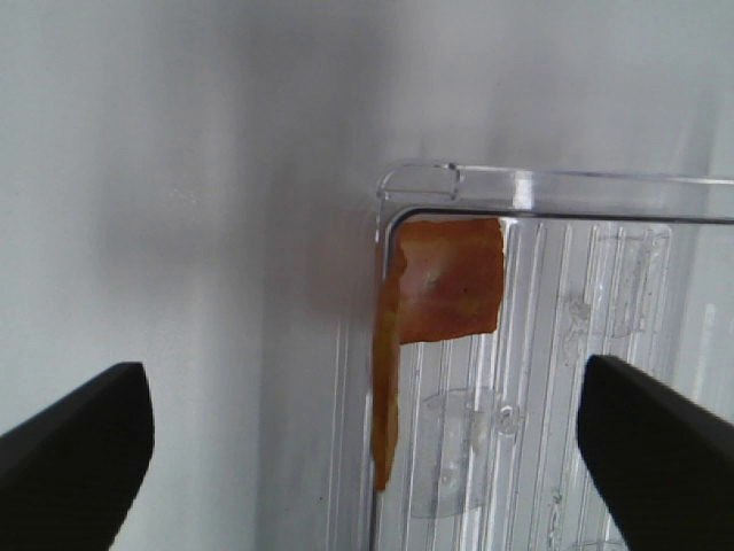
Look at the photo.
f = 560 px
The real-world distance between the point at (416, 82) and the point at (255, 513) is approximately 0.161 m.
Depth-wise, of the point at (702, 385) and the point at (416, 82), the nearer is the point at (416, 82).
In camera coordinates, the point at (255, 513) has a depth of 0.202 m.
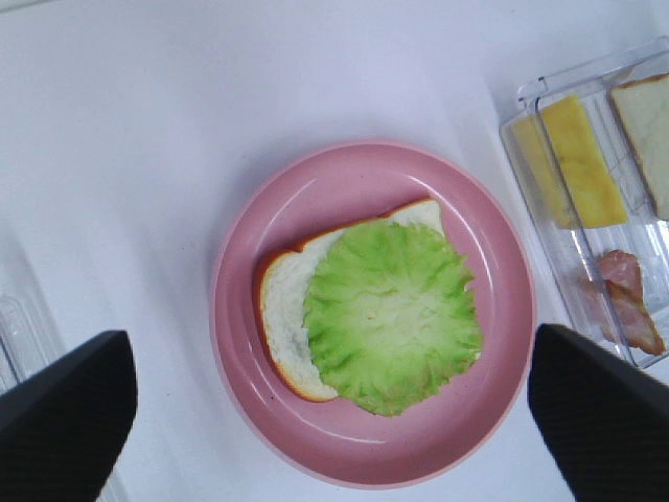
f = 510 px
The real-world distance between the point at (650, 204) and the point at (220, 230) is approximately 0.327 m.
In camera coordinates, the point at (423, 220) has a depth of 0.335 m.
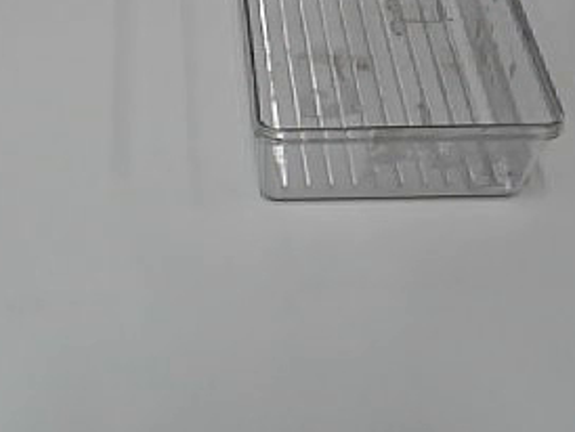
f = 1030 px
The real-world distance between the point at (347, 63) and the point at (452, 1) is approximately 0.082 m.
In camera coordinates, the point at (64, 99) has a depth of 0.516 m.
